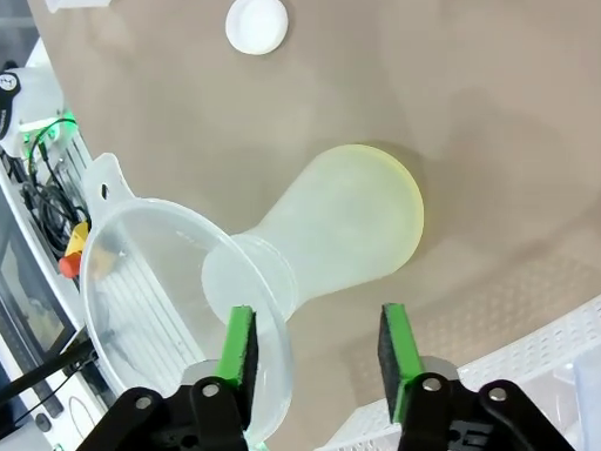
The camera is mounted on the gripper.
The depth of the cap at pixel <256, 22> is 32.5 centimetres.
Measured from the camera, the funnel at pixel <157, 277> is 17.4 centimetres away.
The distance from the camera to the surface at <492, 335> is 30.5 centimetres.
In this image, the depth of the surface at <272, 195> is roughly 36.4 centimetres.
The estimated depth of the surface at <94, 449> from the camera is 7.7 centimetres.
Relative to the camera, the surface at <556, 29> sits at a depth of 23.1 centimetres.
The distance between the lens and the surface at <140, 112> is 41.5 centimetres.
